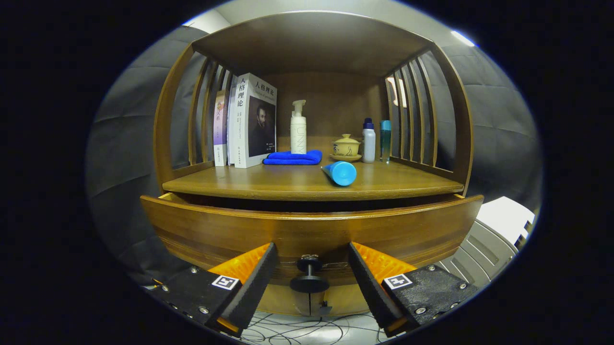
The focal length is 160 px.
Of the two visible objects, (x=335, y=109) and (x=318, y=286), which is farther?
(x=335, y=109)

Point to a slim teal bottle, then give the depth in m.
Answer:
[385, 134], 0.408 m

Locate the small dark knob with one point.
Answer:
[309,278]

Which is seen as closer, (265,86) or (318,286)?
(318,286)

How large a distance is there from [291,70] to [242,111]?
0.307 m

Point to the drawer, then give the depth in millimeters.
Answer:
[307,235], 134 millimeters

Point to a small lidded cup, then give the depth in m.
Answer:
[345, 145], 0.385 m

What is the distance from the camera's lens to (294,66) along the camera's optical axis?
0.392 m

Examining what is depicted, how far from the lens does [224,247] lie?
0.456 ft

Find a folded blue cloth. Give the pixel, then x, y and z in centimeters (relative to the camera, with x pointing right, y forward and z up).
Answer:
(294, 157), at (-4.0, 36.8, 5.7)

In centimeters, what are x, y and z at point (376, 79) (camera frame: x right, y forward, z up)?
(24.8, 44.0, 43.1)

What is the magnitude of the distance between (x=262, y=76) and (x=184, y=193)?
1.704 feet

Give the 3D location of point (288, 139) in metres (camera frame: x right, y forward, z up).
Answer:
(-0.077, 0.503, 0.151)

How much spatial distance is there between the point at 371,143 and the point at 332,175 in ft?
0.845

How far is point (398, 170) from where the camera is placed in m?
0.304

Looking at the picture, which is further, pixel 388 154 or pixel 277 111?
pixel 277 111

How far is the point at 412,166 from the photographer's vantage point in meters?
0.344

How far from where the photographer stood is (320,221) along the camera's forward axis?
0.131 meters

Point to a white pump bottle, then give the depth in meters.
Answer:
[298,128], 0.395 meters

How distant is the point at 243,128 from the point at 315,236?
29.5 cm

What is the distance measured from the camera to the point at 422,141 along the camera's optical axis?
0.298 metres

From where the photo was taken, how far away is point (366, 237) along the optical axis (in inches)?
5.33

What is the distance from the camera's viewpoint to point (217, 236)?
0.446 ft
